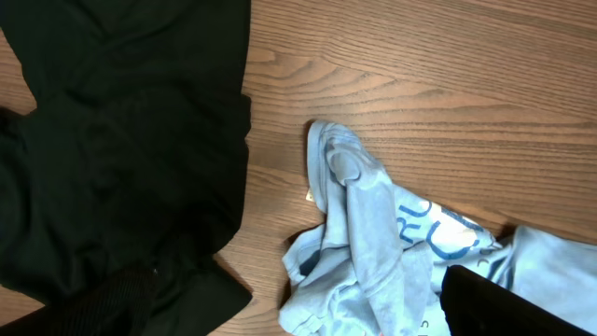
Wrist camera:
the black garment near (123, 158) lateral side relative to the gripper:
left
the black garment near (123, 158) forward distance from tips along the tool axis:
21.5 centimetres
